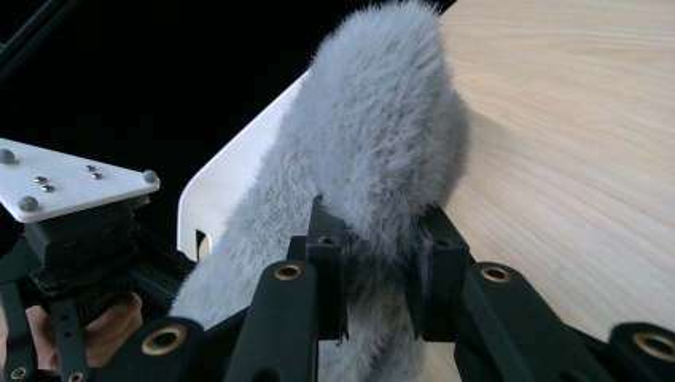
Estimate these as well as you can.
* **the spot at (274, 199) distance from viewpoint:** 11.2 cm.
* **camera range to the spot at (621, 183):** 24.0 cm.
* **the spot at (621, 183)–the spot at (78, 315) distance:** 35.1 cm.
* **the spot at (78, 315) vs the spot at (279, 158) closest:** The spot at (279, 158).
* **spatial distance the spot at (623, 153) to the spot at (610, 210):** 5.0 cm.
